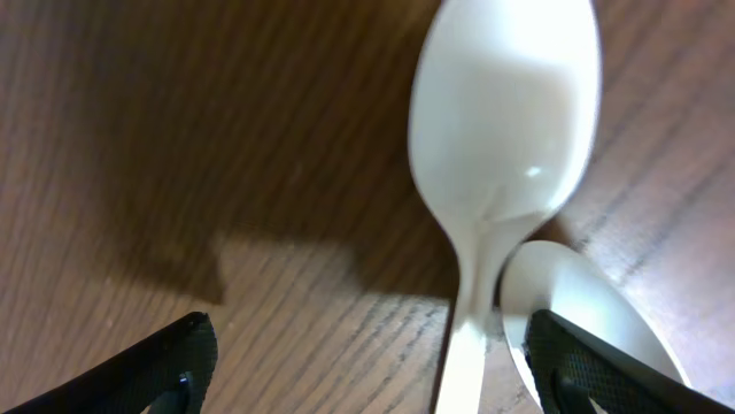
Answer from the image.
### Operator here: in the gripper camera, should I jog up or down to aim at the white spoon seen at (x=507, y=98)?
Up, toward the white spoon seen at (x=507, y=98).

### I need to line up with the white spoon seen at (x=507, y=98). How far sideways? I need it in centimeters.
I'd say 3.0 cm right.

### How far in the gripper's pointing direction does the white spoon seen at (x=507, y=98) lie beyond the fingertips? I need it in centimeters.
1.0 cm more.

